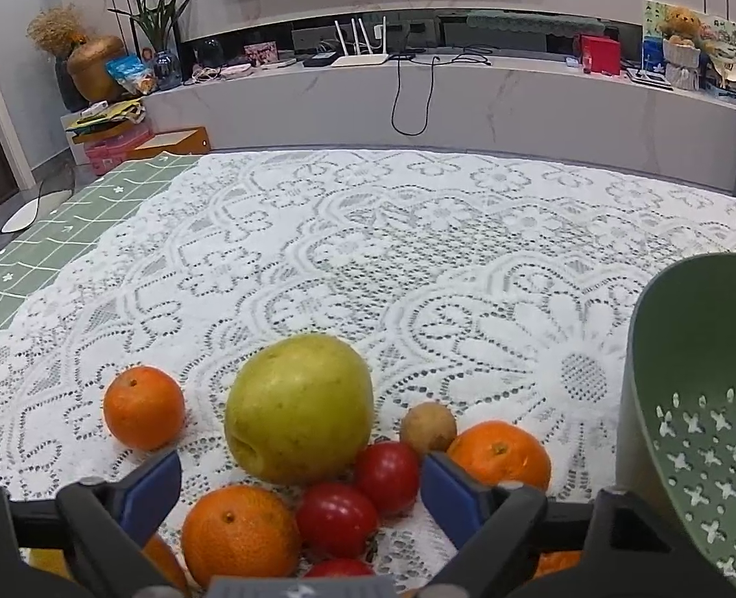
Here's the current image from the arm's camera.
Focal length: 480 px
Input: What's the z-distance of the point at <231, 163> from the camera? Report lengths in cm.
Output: about 56.9 cm
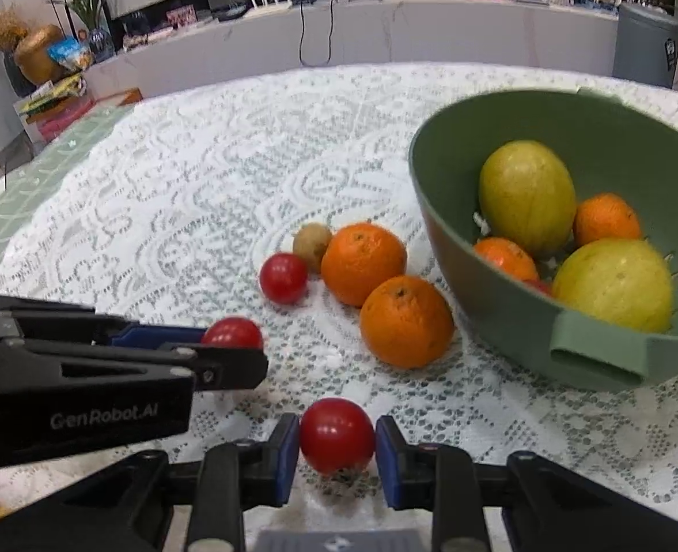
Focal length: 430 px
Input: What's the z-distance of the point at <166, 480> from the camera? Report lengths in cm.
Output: about 8.0 cm
